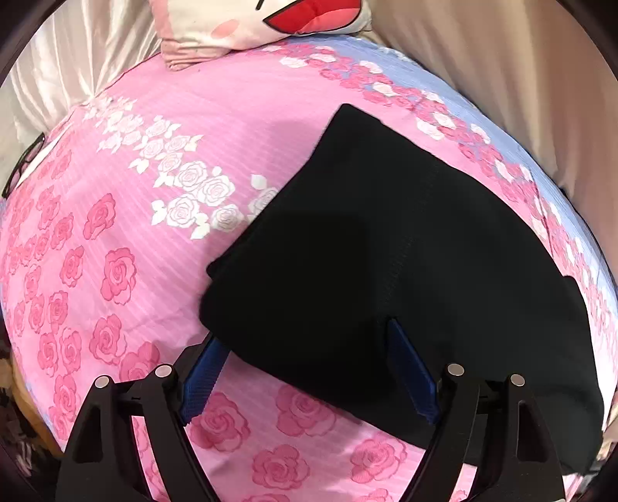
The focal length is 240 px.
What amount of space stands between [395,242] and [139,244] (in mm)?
155

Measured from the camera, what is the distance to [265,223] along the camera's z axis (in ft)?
0.40

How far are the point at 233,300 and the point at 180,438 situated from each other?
72mm

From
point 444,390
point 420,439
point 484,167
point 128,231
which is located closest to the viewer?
point 444,390

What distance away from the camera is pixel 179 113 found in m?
0.17

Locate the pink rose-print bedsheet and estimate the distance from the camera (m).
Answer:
(115, 239), 0.120 m

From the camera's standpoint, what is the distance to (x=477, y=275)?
0.404 ft

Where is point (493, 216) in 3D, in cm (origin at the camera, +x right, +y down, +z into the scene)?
(13.2, -3.1, 13.4)

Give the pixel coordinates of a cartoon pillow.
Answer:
(247, 23)

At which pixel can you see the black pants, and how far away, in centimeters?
(386, 263), 11.9 centimeters

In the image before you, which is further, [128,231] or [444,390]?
[128,231]

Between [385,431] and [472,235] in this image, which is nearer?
[385,431]

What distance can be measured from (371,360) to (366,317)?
22mm

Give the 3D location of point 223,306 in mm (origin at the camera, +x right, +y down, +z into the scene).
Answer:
(-42, 23, 107)

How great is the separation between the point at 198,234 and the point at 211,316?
0.178 feet

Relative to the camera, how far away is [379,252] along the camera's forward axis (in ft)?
0.39

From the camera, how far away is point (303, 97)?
20.2 centimetres

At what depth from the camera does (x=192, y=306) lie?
117 mm

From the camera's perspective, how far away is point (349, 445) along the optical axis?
10.1 centimetres

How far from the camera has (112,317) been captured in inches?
4.06
